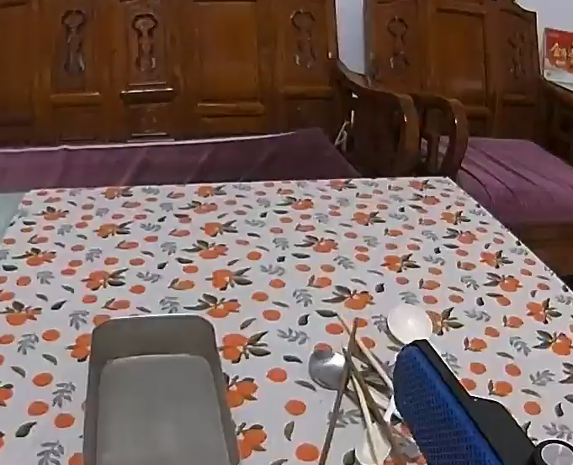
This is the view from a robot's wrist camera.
The distance separating the surface at (278,162) and the surface at (204,300) is roughly 77 cm.
The direct distance between the surface at (196,239) and the surface at (544,236) works out to 94 cm.
When the surface at (278,162) and the surface at (277,256) are compared by camera distance, the farther is the surface at (278,162).
